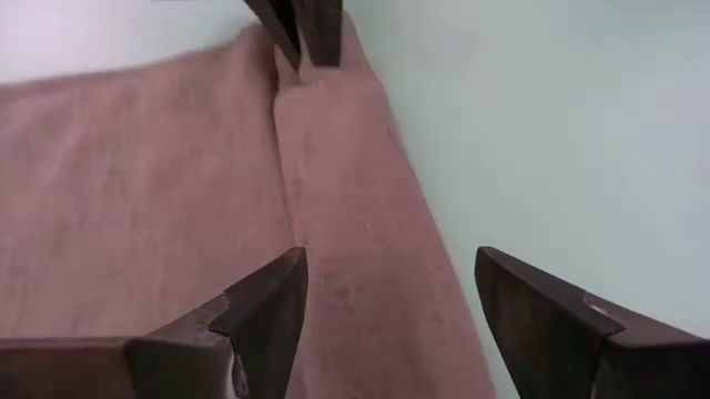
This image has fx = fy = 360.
What's the camera's distance to pixel [459, 224] (metres)? Return JSON. -> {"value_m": 0.197}
depth check: pixel [39, 81] beyond pixel [242, 244]? Return JSON. -> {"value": true}
Straight-line distance, pixel [42, 60] to pixel [242, 244] (metres)? Return JSON. -> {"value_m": 0.253}
Tell me if pixel [417, 71] is nearer to the camera than 0.6 metres. Return JSON. -> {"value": true}
Give me the range from the camera to pixel [42, 60]. Give it in metres. Return JSON. -> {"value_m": 0.287}
Pixel [455, 98] from pixel [39, 81], distance (metres)? Return JSON. -> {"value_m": 0.312}
